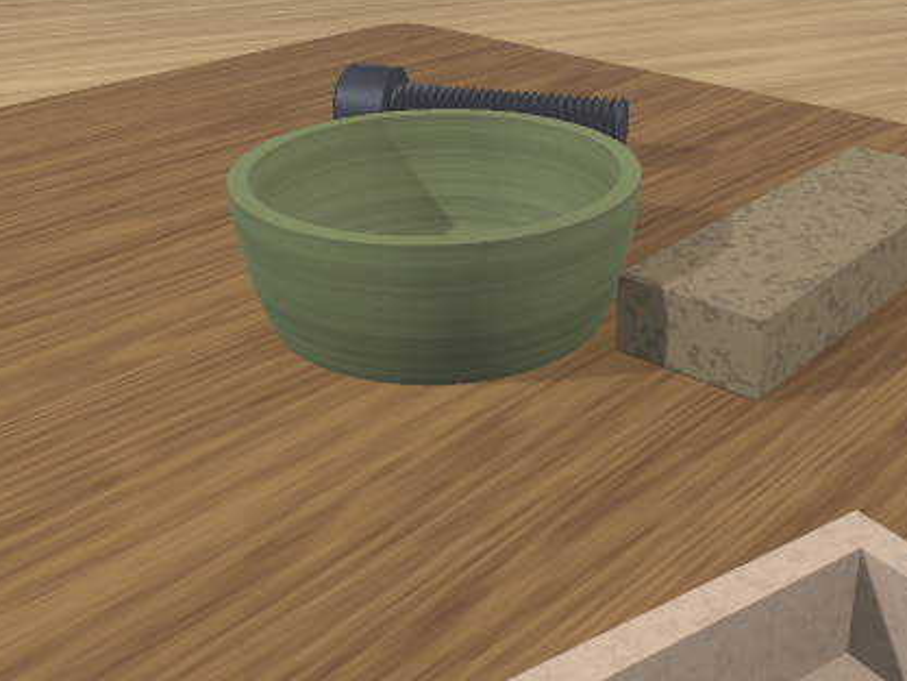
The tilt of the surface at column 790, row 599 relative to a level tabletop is 90 degrees.
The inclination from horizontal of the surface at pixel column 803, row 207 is 0 degrees.
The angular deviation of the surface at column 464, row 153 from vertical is 8 degrees.
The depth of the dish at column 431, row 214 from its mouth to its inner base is 2.6 centimeters.
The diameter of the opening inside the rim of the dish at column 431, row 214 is 7.6 centimeters.
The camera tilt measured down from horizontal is 27 degrees.
